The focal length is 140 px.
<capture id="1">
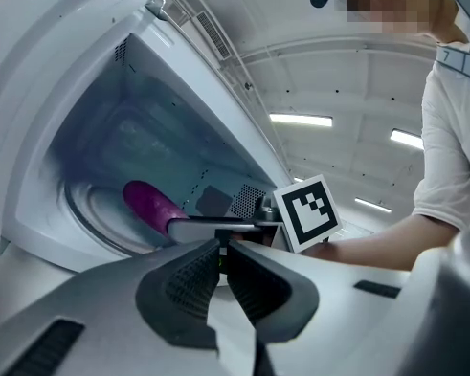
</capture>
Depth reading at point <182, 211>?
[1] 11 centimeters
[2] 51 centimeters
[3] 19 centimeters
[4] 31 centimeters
3
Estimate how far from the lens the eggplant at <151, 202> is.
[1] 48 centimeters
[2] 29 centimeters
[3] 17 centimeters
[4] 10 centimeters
3
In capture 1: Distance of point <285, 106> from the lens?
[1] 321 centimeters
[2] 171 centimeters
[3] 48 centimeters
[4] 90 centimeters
1
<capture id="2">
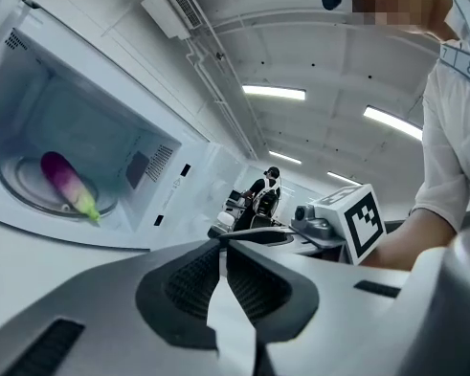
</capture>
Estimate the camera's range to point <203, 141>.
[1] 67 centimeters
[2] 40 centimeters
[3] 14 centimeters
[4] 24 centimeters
4
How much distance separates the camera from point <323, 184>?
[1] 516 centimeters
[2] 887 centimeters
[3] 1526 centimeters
1
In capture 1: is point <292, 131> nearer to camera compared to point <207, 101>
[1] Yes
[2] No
2
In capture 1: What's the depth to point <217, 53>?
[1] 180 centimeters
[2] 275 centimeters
1
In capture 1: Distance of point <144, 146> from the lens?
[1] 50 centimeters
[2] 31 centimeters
2
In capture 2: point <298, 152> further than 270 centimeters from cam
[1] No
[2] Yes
2
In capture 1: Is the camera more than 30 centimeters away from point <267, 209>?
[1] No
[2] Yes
1
